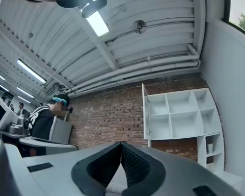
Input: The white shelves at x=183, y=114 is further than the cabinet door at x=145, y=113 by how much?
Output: approx. 0.13 metres
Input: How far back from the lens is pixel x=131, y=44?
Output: approx. 1.44 metres
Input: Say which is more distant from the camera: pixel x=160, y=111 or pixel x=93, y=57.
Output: pixel x=93, y=57
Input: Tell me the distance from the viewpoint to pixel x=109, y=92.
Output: approx. 2.03 metres
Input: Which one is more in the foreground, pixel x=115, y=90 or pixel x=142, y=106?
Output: pixel x=142, y=106
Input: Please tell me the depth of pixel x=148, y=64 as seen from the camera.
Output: approx. 1.37 metres
